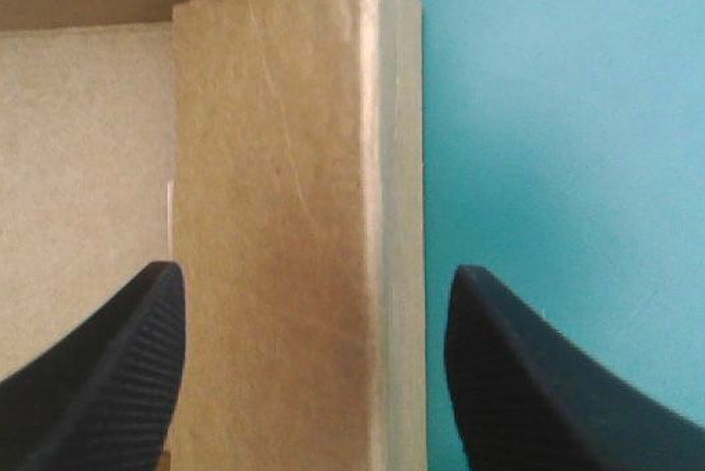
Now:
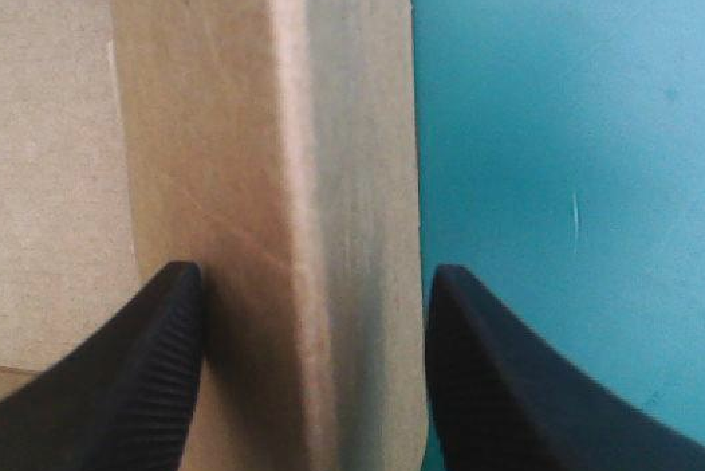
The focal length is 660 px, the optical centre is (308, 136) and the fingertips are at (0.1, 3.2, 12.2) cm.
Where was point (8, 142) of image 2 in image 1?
[94, 248]
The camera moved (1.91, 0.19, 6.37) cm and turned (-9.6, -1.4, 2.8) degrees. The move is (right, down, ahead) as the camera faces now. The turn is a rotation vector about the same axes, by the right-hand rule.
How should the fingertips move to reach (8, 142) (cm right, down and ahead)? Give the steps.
Same point in image 1: (94, 248)
Lens distortion: small
With the camera's turn undone = (94, 248) rotated by (9.6, 1.4, -2.8) degrees = (118, 146)
Parallax in x = 118 - 8 = 110 px
Pixels from centre = 118 - 308 = -190 px
Depth = (focal length · move right - pixels from centre · move ahead) / parallax = (660 · 1.91 - (-190) · 6.37) / 110 = (1260.6 - (-1210.3)) / 110 = 2470.9 / 110 = 22.5 cm
Right of the camera = (x - centre x) · depth / focal length = (8 - 308) · 22.5 / 660 = -10.2 cm
Down from the camera = (y - centre y) · depth / focal length = (142 - 136) · 22.5 / 660 = 0.2 cm
From the fingertips = (right, down, depth) - fingertips = (-10.2, 0.2, 22.5) - (0.1, 3.2, 12.2) = (-10.3, -3.0, 10.3) cm
Between the fingers? no
